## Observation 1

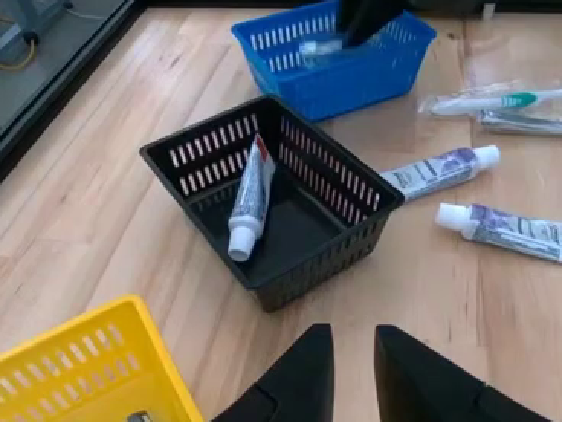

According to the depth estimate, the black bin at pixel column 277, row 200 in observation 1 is 376 millimetres from the camera.
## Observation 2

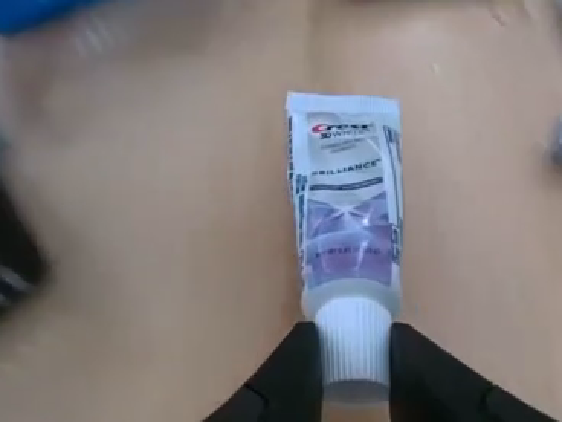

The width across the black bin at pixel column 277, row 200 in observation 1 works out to 114 millimetres.
